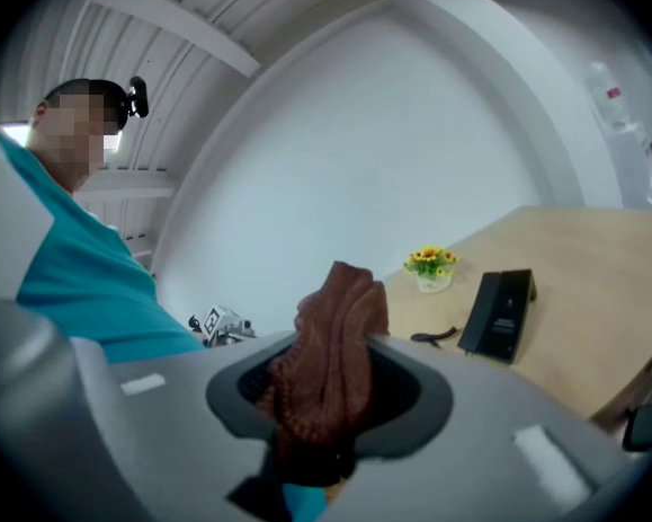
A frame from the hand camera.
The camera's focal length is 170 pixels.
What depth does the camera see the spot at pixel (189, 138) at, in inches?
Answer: 50.5 in
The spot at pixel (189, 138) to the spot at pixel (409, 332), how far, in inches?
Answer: 96.2 in
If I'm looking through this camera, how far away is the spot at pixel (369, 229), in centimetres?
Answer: 104.1 cm
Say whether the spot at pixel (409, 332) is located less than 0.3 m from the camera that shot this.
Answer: nope
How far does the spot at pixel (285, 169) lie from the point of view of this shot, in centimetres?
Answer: 113.2 cm
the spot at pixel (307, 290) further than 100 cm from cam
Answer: yep
